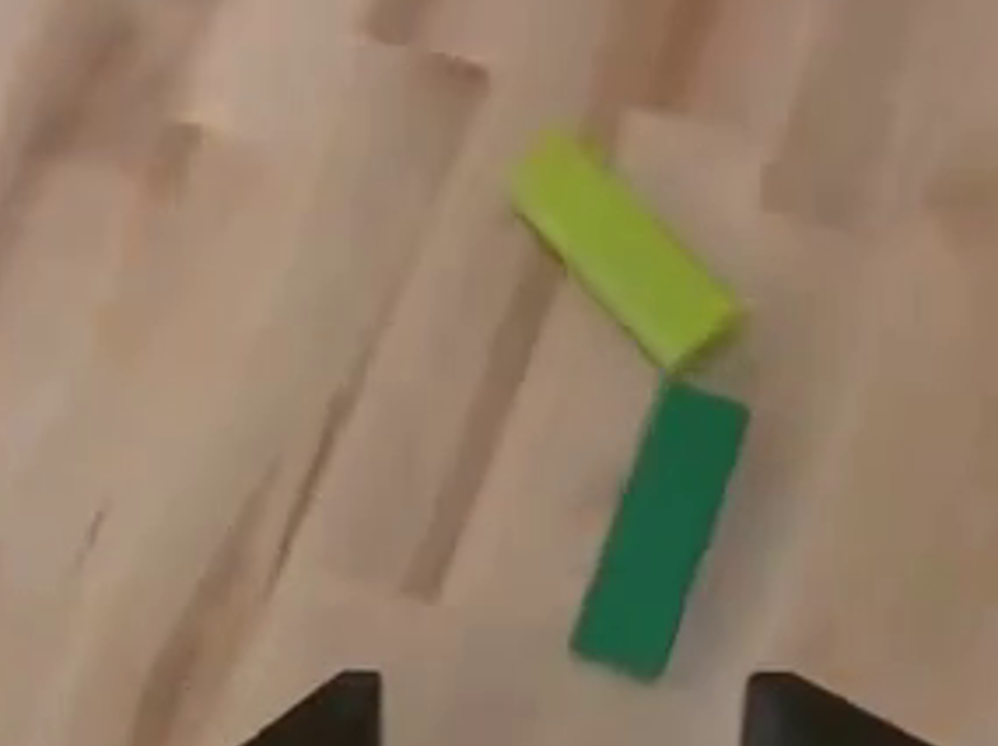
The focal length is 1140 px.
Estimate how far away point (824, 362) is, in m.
0.307
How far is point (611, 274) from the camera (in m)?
0.307
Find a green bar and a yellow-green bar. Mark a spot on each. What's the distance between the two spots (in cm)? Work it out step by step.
Green bar: at (663, 527), depth: about 29.0 cm
Yellow-green bar: at (628, 243), depth: about 30.8 cm
Difference across the image: about 7.7 cm
Depth difference = 30.8 - 29.0 = 1.8 cm
Straight-line distance = sqrt(difference across the image^2 + depth difference^2) = sqrt(7.7^2 + 1.8^2) = 7.9 cm
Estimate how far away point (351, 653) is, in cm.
30.5
